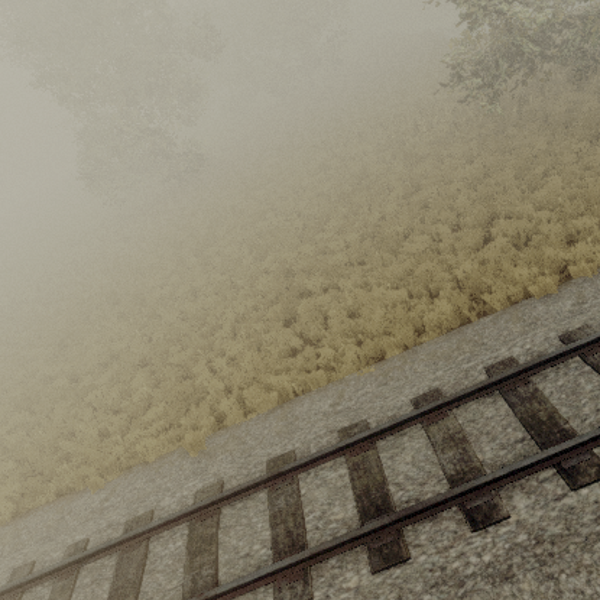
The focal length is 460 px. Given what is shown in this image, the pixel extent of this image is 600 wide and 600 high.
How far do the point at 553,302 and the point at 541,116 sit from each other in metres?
11.7

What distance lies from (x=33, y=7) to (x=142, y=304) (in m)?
21.8

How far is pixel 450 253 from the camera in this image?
39.6 feet

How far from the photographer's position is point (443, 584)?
5.68 metres

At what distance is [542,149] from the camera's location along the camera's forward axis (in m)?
14.0

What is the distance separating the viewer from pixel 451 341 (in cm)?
905

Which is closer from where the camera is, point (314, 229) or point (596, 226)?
point (596, 226)

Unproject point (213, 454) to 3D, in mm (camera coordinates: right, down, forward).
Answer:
(-1673, 3029, 9404)

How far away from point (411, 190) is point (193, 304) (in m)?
8.53

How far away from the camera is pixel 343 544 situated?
646cm

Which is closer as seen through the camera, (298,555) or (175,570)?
(298,555)

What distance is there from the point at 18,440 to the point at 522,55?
65.0 feet

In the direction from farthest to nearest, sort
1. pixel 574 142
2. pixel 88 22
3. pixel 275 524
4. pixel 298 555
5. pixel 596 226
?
pixel 88 22
pixel 574 142
pixel 596 226
pixel 275 524
pixel 298 555

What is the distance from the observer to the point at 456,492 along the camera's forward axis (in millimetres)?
6194

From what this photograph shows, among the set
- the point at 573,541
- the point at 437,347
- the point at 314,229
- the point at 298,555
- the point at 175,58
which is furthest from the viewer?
the point at 175,58

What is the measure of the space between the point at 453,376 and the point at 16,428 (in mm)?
12888

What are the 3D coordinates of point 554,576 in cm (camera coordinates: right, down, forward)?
(297, 320, 530)

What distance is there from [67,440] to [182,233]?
12.2 m

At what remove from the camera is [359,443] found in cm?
773

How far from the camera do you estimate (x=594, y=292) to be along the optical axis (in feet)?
27.6

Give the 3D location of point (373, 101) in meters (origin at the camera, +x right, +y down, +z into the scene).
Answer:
(4.92, -13.07, 29.65)

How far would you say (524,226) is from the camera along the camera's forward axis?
1119 centimetres

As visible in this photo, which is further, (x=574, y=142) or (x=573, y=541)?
(x=574, y=142)
